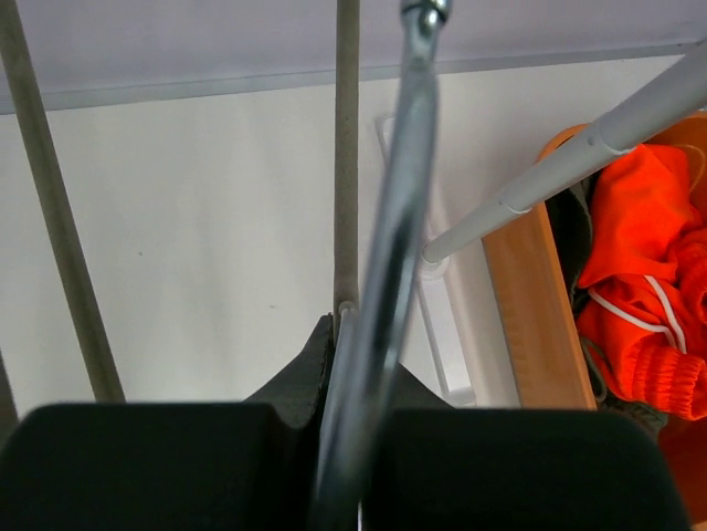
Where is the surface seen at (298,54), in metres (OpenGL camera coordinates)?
(-0.070, 0.265, -0.530)

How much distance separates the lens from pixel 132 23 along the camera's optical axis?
0.43 metres

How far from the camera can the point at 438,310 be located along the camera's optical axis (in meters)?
0.53

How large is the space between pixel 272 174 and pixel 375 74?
0.653 feet

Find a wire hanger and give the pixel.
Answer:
(394, 221)

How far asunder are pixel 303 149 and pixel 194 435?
0.54 meters

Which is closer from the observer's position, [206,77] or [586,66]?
[206,77]

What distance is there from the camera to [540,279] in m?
0.42

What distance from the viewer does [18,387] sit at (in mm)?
449

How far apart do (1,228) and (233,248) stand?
251 mm

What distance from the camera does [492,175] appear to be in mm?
580

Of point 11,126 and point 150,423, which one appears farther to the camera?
point 11,126

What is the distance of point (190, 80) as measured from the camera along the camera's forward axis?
531 millimetres

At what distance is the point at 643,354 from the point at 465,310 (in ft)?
0.65

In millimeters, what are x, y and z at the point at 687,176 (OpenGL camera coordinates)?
(365, 102, -467)

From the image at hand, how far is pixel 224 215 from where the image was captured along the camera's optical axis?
513 millimetres

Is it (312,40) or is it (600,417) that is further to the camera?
(312,40)

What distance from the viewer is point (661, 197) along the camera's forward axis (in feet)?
1.37
